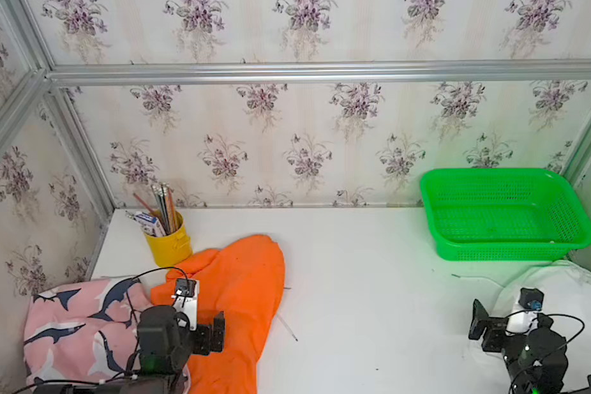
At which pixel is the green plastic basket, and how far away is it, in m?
(475, 215), 1.227 m
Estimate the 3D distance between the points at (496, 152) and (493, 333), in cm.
53.5
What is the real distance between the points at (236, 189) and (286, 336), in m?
0.441
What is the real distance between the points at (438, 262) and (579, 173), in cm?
42.2
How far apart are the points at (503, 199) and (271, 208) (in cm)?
60.0
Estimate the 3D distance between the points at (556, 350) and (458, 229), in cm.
52.5
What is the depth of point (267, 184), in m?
1.223
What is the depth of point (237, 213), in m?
1.264
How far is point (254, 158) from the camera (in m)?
1.166
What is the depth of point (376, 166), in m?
1.185
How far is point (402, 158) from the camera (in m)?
1.177
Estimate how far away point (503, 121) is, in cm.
110.6
